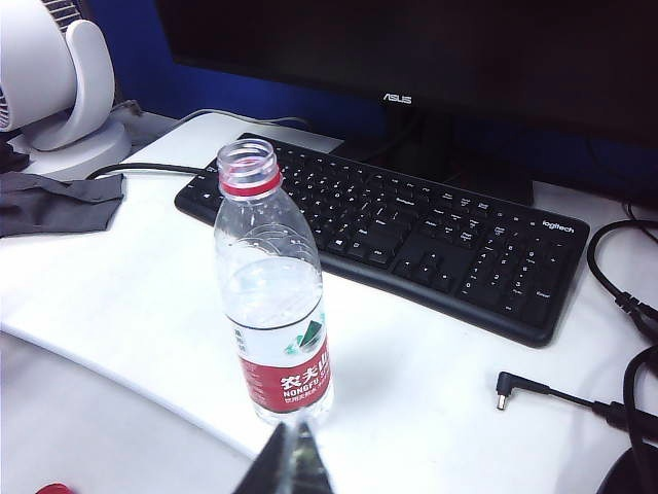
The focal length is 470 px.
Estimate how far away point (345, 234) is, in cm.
48.9
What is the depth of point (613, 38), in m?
0.339
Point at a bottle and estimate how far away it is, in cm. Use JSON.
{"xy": [272, 309], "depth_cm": 26.6}
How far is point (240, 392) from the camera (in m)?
0.385
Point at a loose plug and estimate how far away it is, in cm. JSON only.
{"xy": [503, 389], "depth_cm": 36.0}
